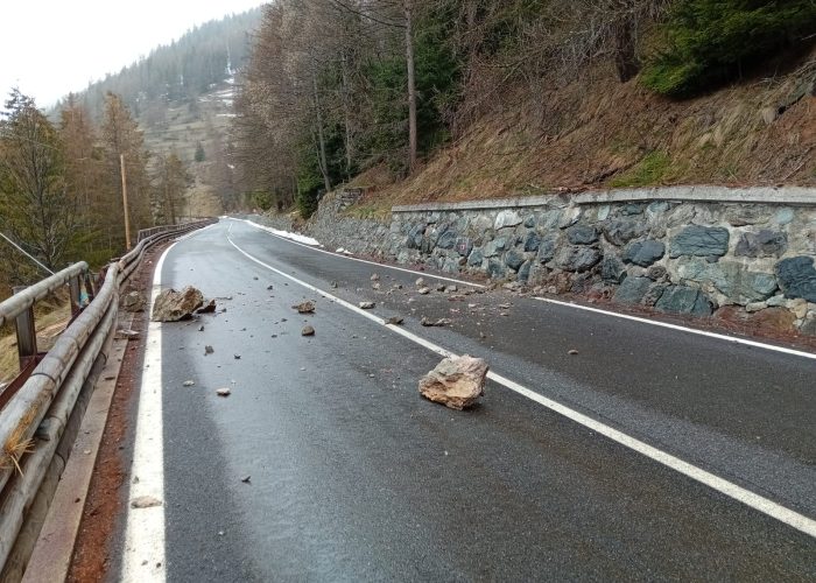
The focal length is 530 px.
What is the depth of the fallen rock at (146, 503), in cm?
309.2
